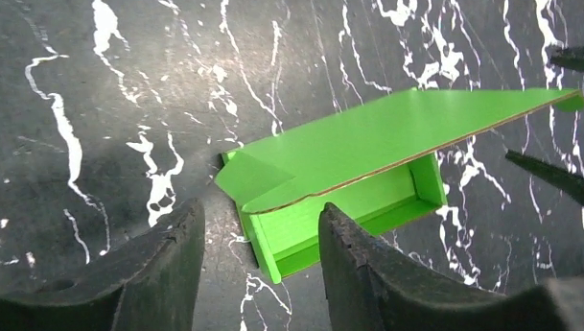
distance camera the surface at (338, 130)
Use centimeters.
Approximately 23.6 centimeters.
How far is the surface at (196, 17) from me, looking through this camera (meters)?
Approximately 0.237 meters.
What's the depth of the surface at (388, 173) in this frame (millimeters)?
Approximately 290 millimeters.
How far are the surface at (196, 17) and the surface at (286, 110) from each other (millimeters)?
Approximately 78 millimeters.
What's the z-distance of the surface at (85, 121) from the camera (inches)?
Approximately 8.7 inches.
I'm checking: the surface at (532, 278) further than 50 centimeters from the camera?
No.
